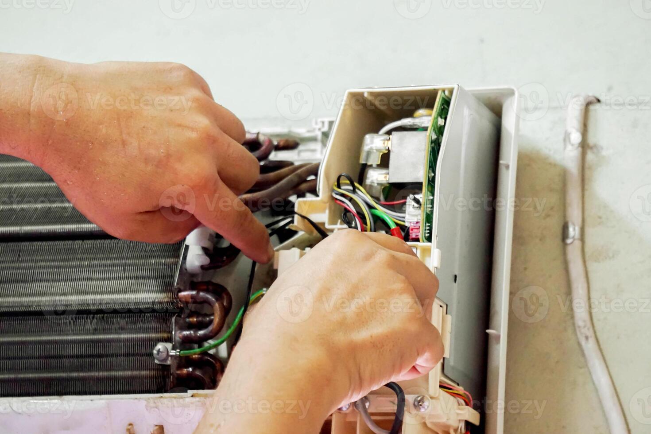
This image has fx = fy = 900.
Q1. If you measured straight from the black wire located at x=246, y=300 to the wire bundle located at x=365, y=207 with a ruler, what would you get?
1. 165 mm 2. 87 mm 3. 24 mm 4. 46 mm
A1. 2

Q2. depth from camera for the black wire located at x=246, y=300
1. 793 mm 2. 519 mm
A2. 2

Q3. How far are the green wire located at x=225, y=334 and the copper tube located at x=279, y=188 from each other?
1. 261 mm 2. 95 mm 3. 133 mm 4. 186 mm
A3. 2

